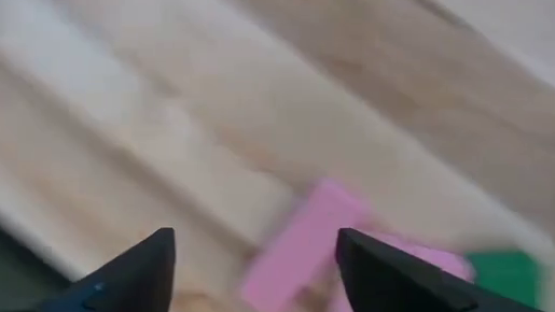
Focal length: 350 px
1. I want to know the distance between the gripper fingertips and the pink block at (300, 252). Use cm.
7.8
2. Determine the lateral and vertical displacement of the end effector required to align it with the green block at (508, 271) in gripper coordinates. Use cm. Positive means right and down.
(11.0, 3.4)
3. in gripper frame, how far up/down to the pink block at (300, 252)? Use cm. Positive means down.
4.2
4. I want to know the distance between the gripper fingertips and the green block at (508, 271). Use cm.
12.0
